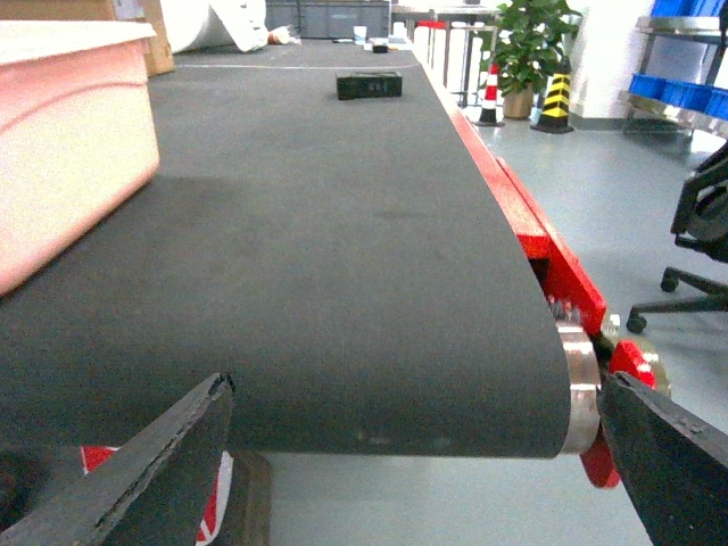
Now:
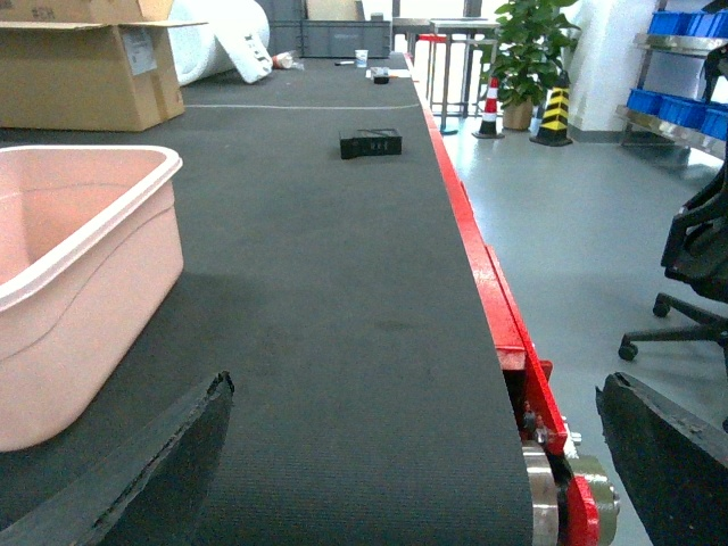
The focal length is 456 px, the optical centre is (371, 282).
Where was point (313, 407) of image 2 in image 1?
[300, 281]
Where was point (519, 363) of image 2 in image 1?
[542, 249]
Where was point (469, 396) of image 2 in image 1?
[486, 272]
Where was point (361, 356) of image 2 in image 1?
[357, 239]
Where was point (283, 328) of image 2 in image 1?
[268, 217]
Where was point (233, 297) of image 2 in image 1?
[213, 194]
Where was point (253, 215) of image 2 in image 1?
[240, 137]
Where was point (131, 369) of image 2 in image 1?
[87, 249]
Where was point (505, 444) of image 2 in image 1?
[532, 315]
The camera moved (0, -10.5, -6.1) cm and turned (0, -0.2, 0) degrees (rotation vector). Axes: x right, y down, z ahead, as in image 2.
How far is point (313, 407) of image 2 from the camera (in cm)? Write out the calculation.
In image 1: (300, 281)
Lens distortion: small
Corrected for the turn = (300, 281) rotated by (0, 0.2, 0) degrees = (302, 281)
Disparity in y = 281 − 407 = -126 px
Pixels from centre = 281 − 282 = -1 px
Depth = (focal length × move down − pixels from centre × move ahead) / disparity = (456 × (-10.5) − (-1) × (-6.1)) / (-126) = (-4788 − 6.1) / (-126) = -4794.1 / (-126) = 38.0 cm
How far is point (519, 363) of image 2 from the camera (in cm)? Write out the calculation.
In image 1: (542, 249)
Lens distortion: small
Corrected for the turn = (542, 249) rotated by (0, 0.2, 0) degrees = (544, 249)
Disparity in y = 249 − 363 = -114 px
Pixels from centre = 249 − 282 = -33 px
Depth = (focal length × move down − pixels from centre × move ahead) / disparity = (456 × (-10.5) − (-33) × (-6.1)) / (-114) = (-4788 − 201.3) / (-114) = -4989.3 / (-114) = 43.8 cm
